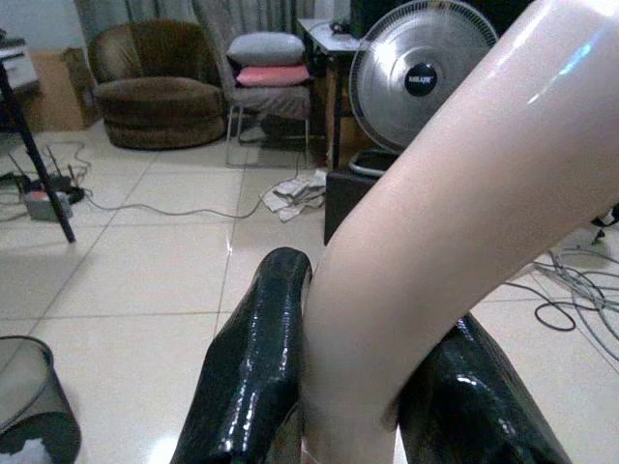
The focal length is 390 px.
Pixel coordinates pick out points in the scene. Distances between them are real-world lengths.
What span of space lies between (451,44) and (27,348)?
126.1cm

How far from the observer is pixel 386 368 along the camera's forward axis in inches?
2.43

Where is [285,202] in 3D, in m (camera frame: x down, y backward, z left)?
(-0.113, -1.640, 0.098)

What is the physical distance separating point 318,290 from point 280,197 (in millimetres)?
1617

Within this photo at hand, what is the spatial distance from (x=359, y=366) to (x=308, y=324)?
0.45 inches

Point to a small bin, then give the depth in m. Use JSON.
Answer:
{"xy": [29, 407], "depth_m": 0.680}

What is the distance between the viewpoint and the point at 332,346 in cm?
6.4

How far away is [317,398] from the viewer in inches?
2.74

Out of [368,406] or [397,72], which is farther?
[397,72]

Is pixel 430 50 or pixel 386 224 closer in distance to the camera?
pixel 386 224

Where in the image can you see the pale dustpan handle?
(455,193)

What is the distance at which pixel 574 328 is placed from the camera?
1095 millimetres

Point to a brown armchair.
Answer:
(160, 87)

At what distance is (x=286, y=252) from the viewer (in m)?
0.09

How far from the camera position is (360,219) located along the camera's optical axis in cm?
6.3

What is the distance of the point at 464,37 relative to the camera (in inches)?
42.74

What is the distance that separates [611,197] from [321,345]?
54 millimetres

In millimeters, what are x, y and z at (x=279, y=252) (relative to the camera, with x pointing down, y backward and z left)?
(5, -89, 7)

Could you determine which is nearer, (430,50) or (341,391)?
(341,391)

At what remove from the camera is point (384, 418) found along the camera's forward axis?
0.07 meters
